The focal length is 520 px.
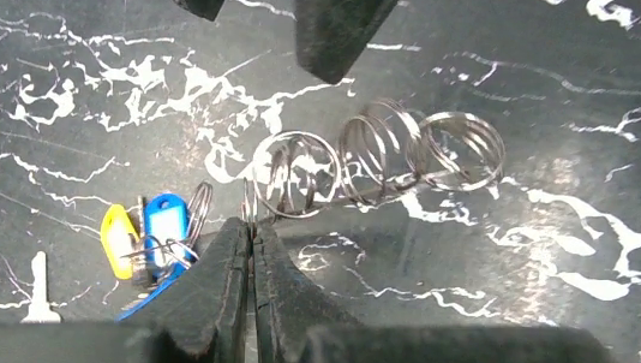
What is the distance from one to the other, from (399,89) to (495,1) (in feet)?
0.240

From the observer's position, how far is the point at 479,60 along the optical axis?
27.9cm

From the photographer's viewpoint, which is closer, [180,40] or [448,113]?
[448,113]

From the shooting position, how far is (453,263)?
0.248 meters

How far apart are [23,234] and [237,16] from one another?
0.174 meters

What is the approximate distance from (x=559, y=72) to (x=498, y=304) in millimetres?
121

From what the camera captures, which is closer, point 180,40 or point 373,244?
point 373,244

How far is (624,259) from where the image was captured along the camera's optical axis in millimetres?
243

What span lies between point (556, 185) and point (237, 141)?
0.157 metres

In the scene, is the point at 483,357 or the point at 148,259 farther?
the point at 148,259

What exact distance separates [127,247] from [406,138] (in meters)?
0.148

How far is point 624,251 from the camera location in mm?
244

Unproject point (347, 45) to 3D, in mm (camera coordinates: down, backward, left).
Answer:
(-27, -104, -5)

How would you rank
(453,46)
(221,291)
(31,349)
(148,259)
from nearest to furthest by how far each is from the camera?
(31,349) < (221,291) < (148,259) < (453,46)

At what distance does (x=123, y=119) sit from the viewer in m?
0.286

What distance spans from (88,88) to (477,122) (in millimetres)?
219

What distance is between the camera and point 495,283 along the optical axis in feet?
0.800

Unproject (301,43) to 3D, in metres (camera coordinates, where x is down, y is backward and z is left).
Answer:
(-0.028, -0.104, 0.004)

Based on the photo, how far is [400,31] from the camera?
11.37 inches

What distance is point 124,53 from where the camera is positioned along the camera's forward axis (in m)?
0.301

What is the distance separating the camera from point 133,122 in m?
0.285

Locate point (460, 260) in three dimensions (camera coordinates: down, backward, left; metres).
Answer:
(0.036, -0.248, -0.063)

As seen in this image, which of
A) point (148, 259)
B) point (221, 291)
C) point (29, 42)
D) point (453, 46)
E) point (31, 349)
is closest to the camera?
point (31, 349)
